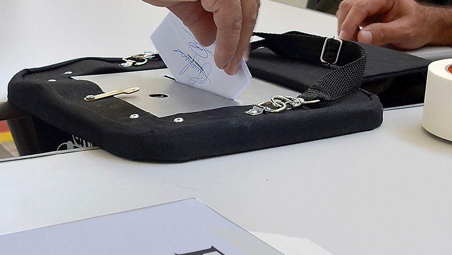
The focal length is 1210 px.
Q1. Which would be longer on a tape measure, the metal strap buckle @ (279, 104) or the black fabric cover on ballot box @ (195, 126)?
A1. black fabric cover on ballot box

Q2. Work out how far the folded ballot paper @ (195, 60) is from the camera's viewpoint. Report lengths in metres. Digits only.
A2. 1.23

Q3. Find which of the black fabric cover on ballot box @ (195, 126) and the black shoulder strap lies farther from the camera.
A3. black shoulder strap

